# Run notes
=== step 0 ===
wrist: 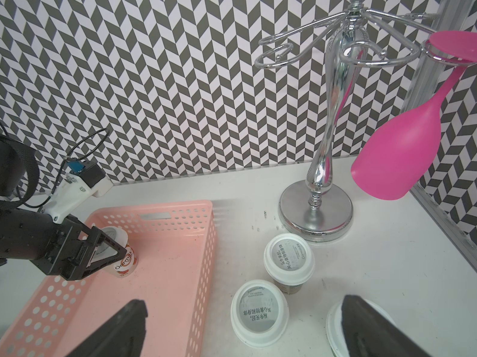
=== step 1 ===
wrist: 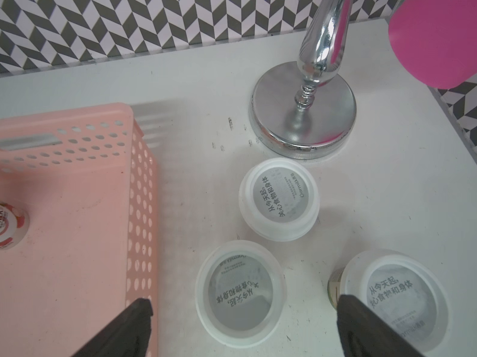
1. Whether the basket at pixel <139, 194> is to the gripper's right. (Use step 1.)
No.
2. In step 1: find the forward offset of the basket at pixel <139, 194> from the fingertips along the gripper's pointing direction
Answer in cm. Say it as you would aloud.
Eleven centimetres.
